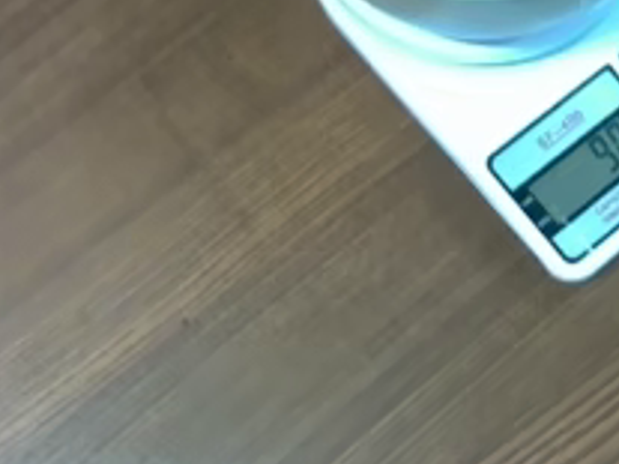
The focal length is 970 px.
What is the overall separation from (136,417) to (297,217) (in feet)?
0.34

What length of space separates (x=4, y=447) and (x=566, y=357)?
0.737ft

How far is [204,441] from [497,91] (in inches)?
7.16

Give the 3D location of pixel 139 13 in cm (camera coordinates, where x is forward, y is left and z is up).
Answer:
(46.2, 6.9, 9.3)

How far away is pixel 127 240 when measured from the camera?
43.3cm

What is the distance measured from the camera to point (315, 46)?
44.1 cm

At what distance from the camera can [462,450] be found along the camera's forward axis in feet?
1.24

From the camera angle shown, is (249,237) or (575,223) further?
(249,237)

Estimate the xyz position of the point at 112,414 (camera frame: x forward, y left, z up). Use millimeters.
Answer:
(413, 75, -73)

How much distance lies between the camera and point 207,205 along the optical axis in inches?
16.92

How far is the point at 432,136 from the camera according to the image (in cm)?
41.8

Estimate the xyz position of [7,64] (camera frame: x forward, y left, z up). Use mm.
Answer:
(466, 123, 70)

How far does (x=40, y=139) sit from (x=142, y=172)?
0.05 m

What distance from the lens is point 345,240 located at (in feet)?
1.36

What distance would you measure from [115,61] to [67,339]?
0.398 feet

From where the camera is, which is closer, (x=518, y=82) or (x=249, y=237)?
(x=518, y=82)

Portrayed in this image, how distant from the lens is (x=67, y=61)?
18.16 inches

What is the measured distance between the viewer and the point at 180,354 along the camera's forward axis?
41.4 cm

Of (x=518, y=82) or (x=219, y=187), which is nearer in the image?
(x=518, y=82)

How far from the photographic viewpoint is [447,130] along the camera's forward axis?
1.295 feet

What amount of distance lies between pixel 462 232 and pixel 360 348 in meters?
0.06
